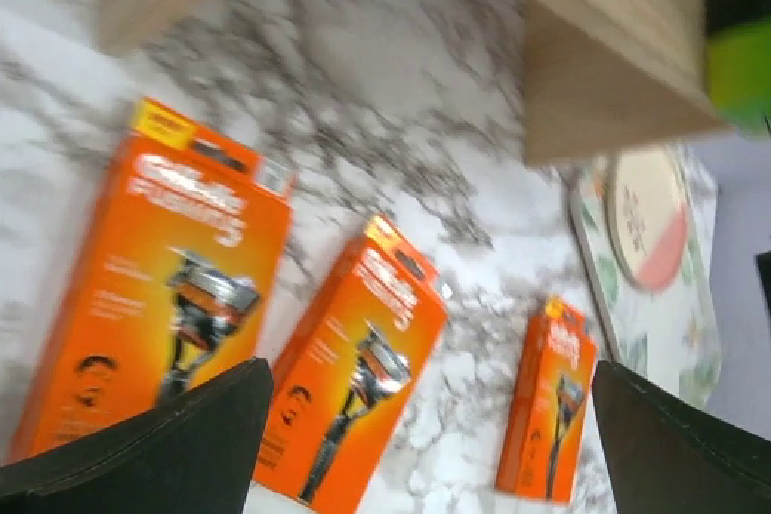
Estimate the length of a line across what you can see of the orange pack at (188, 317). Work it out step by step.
Real size: about 9.9 cm
Edges: (73, 277), (255, 341)
Size in pixels = sqrt((255 - 73)^2 + (341 - 277)^2) = 193 px
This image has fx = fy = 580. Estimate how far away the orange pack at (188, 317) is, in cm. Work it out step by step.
Distance from the camera = focal length * real size / size in pixels = 580 * 9.9 / 193 = 29.8 cm
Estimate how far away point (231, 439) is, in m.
0.124
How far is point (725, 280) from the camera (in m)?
1.006
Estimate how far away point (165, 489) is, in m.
0.096
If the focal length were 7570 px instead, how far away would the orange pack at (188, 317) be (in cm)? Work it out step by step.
Distance from the camera = focal length * real size / size in pixels = 7570 * 9.9 / 193 = 388.3 cm
